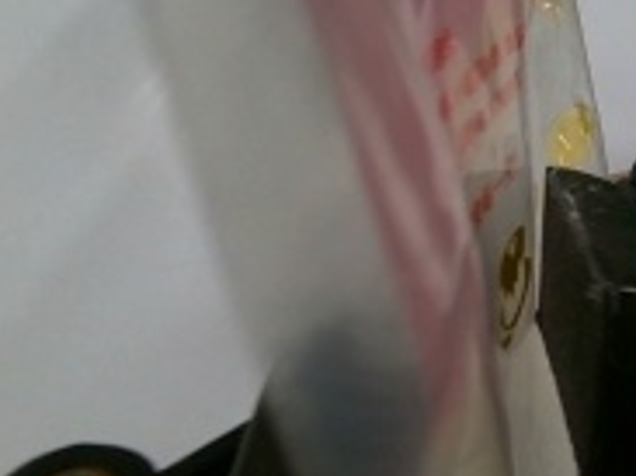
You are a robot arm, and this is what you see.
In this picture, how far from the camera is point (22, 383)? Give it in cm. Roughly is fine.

approximately 25 cm

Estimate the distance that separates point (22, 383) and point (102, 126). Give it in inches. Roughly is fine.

approximately 4 in

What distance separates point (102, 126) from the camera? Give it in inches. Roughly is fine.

approximately 11 in

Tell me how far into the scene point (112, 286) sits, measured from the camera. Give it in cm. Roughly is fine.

approximately 27 cm

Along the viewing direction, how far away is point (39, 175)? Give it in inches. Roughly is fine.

approximately 11 in

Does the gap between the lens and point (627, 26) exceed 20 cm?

yes

